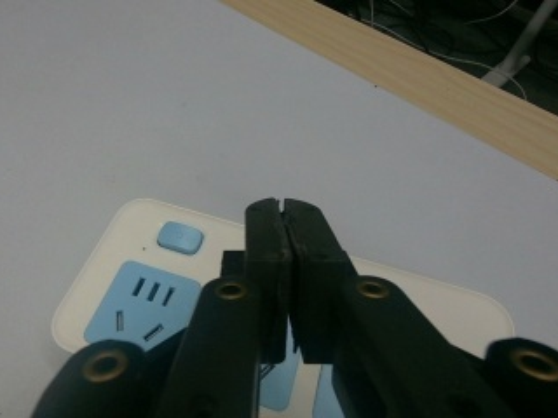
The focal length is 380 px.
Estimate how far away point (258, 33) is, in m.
0.311
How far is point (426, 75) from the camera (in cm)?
31.0
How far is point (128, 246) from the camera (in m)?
0.158
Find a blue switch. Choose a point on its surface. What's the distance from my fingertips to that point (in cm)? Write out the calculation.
Where the fingertips would meet: at (276, 230), depth ≈ 11.2 cm
Blue switch: at (180, 235), depth ≈ 15.8 cm
Forward = object depth − fingertip depth = 15.8 − 11.2 = 4.6 cm
Right of the fingertips ≈ -3.7 cm
Down from the fingertips ≈ 0.5 cm
Distance = √(forward² + right² + down²) = √(4.6² + (-3.7)² + 0.5²) = 5.9 cm
